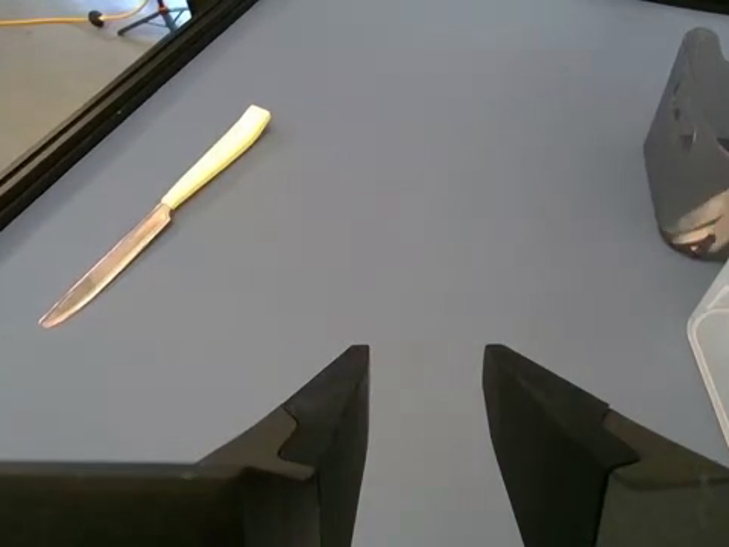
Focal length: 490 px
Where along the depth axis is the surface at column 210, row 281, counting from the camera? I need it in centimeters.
31.6
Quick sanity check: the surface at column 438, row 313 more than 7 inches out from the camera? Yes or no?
yes
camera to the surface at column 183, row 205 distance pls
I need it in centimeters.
35.7
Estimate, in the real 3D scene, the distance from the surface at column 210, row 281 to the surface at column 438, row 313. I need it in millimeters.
145
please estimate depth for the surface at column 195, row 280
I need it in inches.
12.5
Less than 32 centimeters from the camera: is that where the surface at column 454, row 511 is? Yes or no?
yes
